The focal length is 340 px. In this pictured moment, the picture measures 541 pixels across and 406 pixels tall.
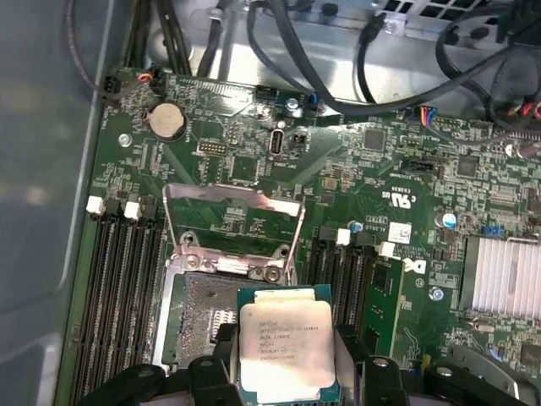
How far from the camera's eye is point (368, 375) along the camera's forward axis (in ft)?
0.335

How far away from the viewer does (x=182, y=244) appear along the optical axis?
0.178 metres

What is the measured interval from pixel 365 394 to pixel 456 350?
10.4cm

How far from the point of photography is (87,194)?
7.70 inches

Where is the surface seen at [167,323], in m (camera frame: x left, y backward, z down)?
(0.058, -0.193, 0.067)

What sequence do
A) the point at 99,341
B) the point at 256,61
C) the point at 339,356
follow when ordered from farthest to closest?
1. the point at 256,61
2. the point at 99,341
3. the point at 339,356

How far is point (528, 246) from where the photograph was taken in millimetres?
192

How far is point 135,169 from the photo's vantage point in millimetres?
197

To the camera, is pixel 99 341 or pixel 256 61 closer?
pixel 99 341

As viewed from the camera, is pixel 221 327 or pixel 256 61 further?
pixel 256 61

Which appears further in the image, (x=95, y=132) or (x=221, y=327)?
(x=95, y=132)

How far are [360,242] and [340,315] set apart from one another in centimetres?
4.6

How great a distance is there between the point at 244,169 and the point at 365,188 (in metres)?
0.072

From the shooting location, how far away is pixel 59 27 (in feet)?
0.502

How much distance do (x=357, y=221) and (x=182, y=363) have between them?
0.426ft

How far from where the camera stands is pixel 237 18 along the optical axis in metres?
0.216

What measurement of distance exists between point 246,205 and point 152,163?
60mm

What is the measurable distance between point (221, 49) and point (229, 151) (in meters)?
0.072

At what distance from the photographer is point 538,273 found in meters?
0.191

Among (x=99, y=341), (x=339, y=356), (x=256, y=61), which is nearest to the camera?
(x=339, y=356)

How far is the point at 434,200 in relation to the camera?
0.199m

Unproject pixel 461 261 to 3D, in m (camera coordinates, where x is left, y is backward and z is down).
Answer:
(-0.115, -0.198, 0.033)

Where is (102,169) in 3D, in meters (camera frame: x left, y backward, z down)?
(0.098, -0.197, -0.022)
